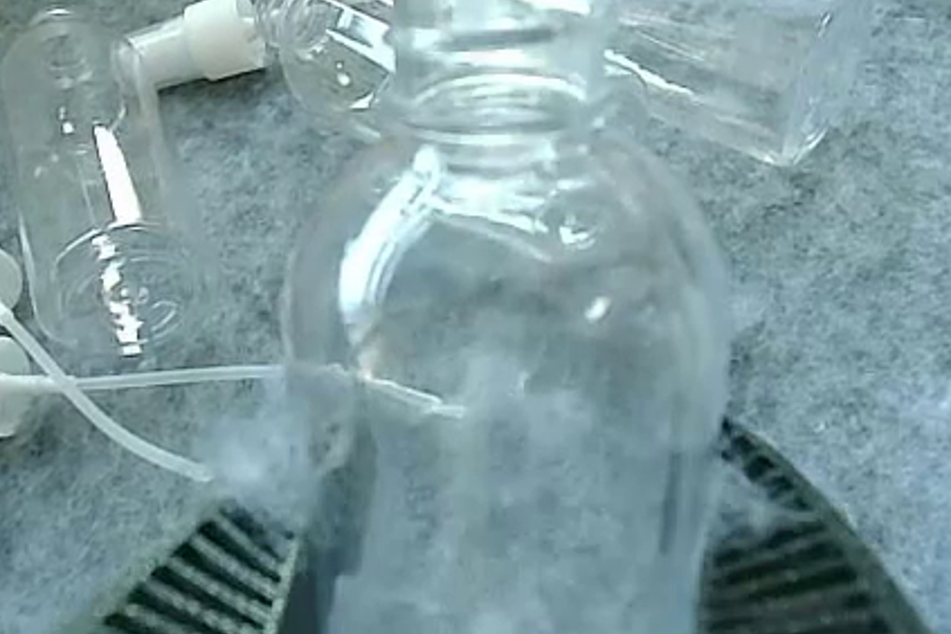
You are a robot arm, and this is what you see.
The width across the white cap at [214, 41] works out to 2.0 centimetres.
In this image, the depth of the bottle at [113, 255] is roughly 26.7 centimetres.
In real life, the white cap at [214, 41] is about 3.6 centimetres long.
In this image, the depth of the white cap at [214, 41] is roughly 28.9 centimetres.
